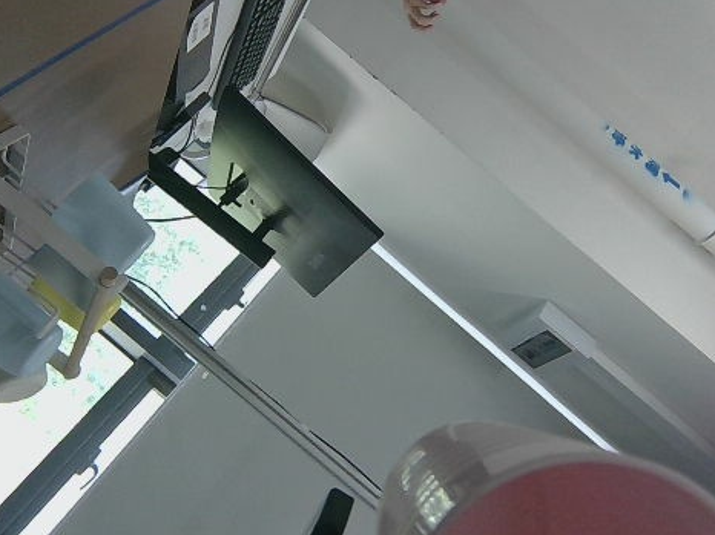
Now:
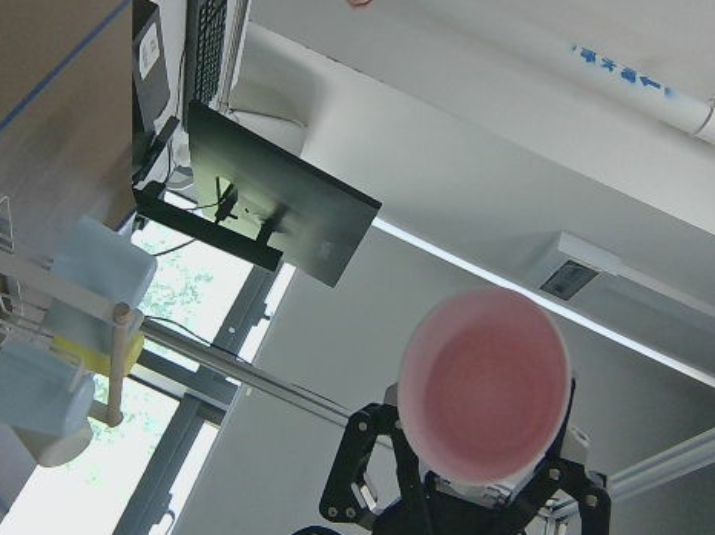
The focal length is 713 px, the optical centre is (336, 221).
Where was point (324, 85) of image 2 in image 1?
[357, 97]
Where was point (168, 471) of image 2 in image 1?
[103, 426]
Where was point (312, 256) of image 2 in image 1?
[302, 263]
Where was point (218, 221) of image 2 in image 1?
[222, 205]
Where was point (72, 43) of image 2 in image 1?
[131, 5]
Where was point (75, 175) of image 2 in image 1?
[98, 128]
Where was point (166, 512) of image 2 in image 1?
[90, 466]
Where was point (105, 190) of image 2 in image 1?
[122, 149]
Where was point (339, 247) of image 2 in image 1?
[331, 262]
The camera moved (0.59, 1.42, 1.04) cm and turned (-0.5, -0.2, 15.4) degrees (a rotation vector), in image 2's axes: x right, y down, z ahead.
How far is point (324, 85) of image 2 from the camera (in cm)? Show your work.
Match in image 1: (357, 97)
Lens distortion: small
Without the rotation = (357, 97) rotated by (0.5, 0.2, -15.4) degrees = (325, 89)
Shift in y = 89 - 85 = 4 px, too small to triangulate
Depth ~ 250.1 cm
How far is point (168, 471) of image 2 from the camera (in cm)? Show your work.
Match in image 1: (103, 426)
Lens distortion: small
Without the rotation = (103, 426) rotated by (0.5, 0.2, -15.4) degrees = (168, 473)
Shift in y = 473 - 471 = 2 px, too small to triangulate
Depth ~ 256.5 cm
